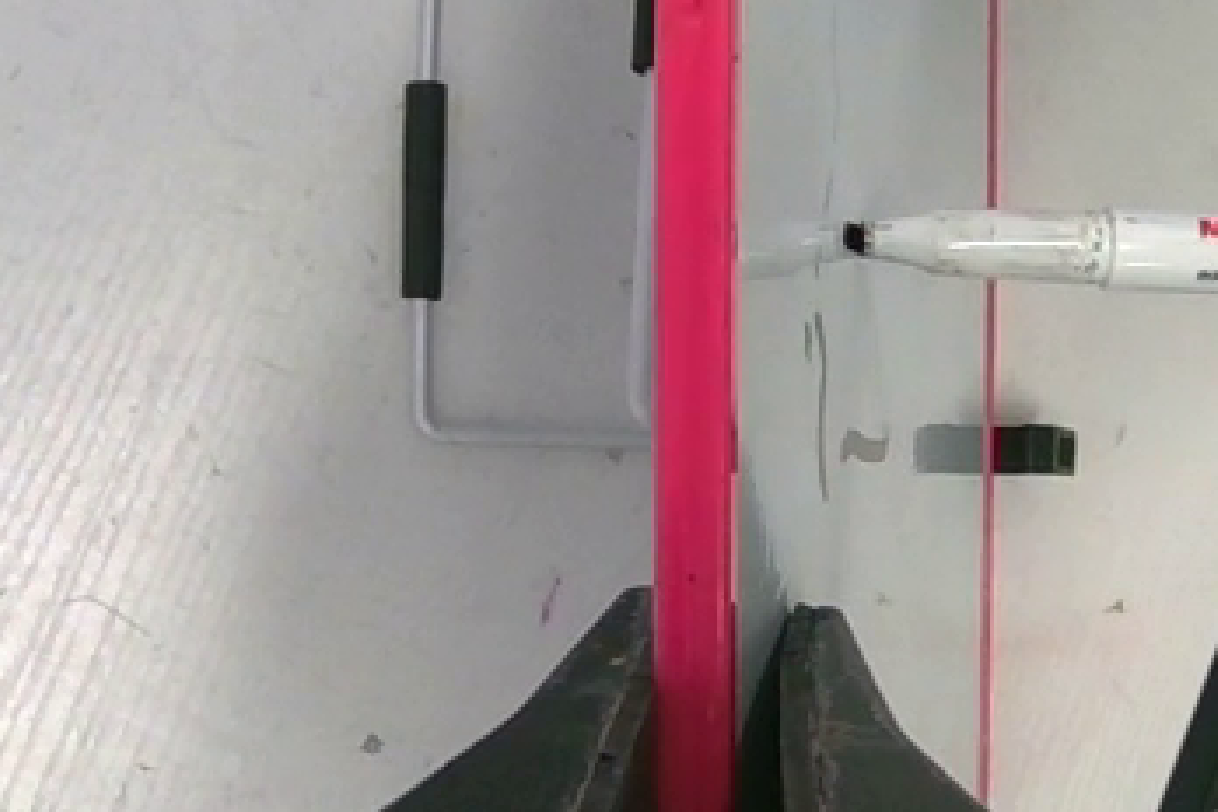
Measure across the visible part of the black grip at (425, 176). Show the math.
True span ≈ 5.3 cm
Endpoints: (425, 82), (425, 299)
Span in the image = 299 − 82 = 217 px
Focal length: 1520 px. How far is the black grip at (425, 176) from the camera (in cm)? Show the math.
Depth = focal length × true span ÷ span in the image = 1520 × 5.3 ÷ 217 = 37.1 cm
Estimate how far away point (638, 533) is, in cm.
39.6
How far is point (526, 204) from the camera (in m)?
0.383
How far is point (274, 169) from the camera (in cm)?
36.3
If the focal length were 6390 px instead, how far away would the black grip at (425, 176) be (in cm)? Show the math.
Depth = focal length × true span ÷ span in the image = 6390 × 5.3 ÷ 217 = 156.1 cm
